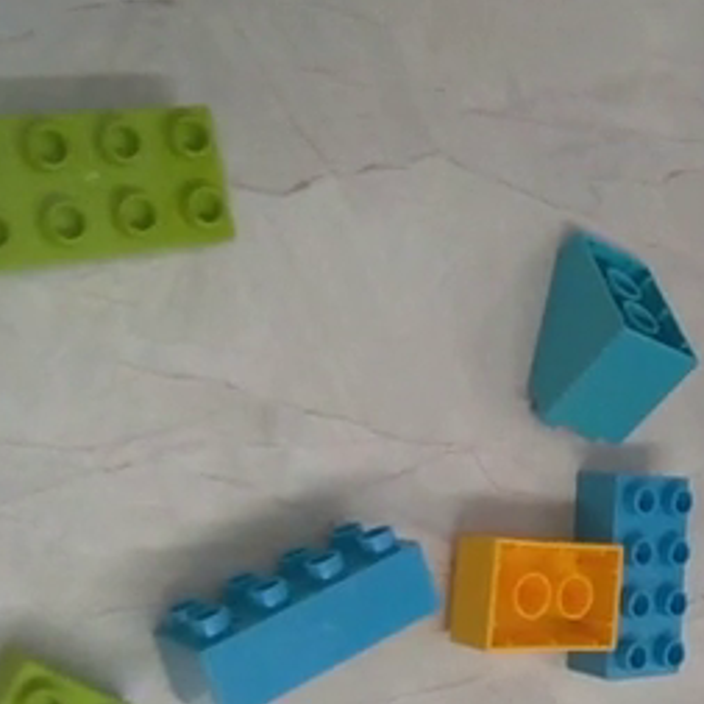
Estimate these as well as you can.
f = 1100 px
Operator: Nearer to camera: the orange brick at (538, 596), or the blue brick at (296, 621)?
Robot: The blue brick
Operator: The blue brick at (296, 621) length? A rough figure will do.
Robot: 68 mm
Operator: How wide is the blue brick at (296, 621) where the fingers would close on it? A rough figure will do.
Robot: 27 mm
